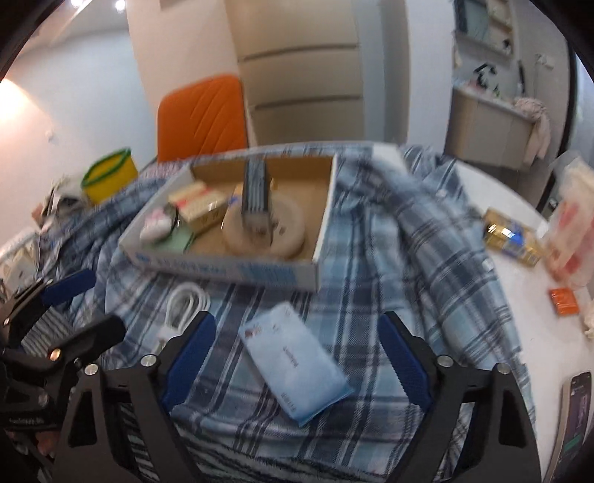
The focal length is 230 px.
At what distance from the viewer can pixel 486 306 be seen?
0.122 metres

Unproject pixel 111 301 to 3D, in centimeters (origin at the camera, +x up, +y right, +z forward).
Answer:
(-6.0, -21.7, 19.7)

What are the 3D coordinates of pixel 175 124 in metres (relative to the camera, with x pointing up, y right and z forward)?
(0.361, -0.347, 0.514)

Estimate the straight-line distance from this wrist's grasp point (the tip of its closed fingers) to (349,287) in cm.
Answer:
7.7

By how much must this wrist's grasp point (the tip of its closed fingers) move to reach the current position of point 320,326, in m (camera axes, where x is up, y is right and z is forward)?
(-0.023, 0.017, 0.042)

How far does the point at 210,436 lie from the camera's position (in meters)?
0.111

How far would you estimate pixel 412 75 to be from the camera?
71.9 cm

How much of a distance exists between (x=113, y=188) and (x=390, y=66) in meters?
1.433

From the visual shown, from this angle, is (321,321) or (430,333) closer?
(430,333)

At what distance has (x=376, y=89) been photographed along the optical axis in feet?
3.796

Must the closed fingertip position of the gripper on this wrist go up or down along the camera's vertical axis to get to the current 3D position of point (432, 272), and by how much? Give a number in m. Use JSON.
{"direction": "up", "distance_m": 0.019}

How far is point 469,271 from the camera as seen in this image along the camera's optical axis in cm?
14.2

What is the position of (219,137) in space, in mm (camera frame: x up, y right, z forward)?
(275, -187, 485)

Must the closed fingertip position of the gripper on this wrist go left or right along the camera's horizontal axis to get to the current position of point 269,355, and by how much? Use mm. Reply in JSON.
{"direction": "left", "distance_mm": 19}

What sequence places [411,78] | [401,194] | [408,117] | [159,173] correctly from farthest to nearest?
[408,117] → [411,78] → [159,173] → [401,194]

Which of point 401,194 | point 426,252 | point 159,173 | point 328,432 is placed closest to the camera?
point 328,432

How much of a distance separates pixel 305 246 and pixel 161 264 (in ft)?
0.516

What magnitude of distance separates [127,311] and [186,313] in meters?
0.087

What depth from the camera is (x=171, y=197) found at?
279mm

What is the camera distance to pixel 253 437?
0.109 metres

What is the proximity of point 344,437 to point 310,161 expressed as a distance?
0.301 meters

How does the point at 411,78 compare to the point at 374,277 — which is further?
the point at 411,78

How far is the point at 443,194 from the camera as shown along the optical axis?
22.1 cm

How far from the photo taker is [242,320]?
0.181 metres

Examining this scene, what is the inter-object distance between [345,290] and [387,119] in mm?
1485

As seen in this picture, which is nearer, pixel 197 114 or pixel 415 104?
pixel 197 114

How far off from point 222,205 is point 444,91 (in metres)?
1.187
